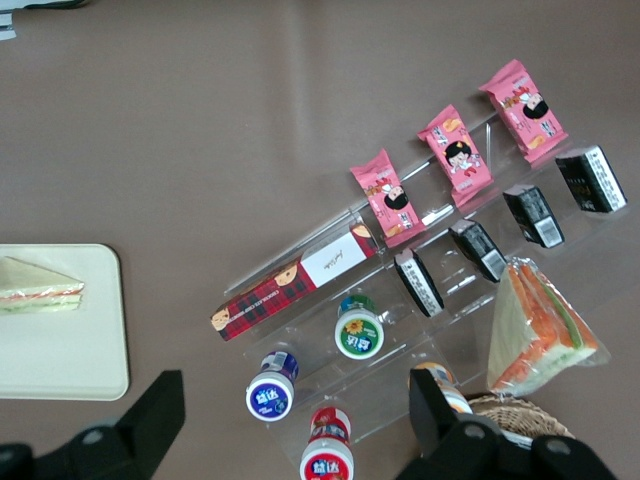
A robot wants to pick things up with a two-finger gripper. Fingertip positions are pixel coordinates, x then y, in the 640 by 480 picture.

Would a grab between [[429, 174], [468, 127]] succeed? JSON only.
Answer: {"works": true}

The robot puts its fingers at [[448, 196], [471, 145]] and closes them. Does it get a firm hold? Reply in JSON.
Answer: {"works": false, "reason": "blocked"}

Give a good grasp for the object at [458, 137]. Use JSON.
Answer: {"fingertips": [[427, 172], [478, 142]]}

